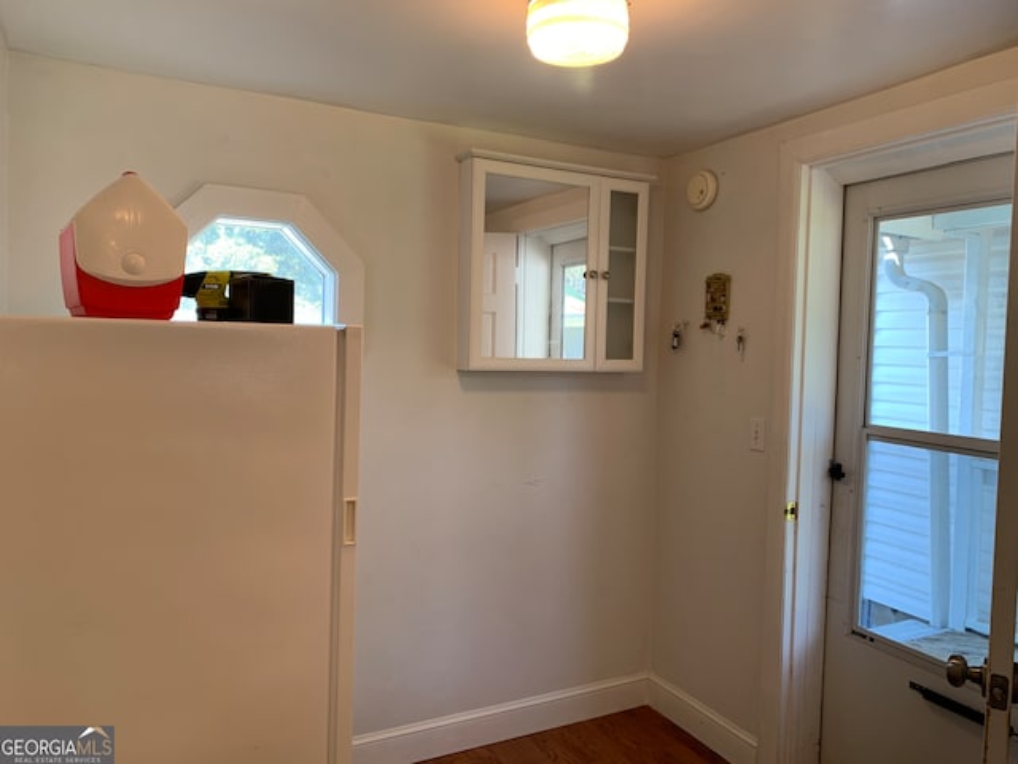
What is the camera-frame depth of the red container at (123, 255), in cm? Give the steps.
Opposite edges: (125, 171), (125, 319)
True span across the line of sight ≈ 25.0 cm
Apparent span = 319 - 171 = 148 px
Focal length ≈ 730 px
Depth = focal length · true span / apparent span = 730 · 25.0 / 148 = 123.3 cm
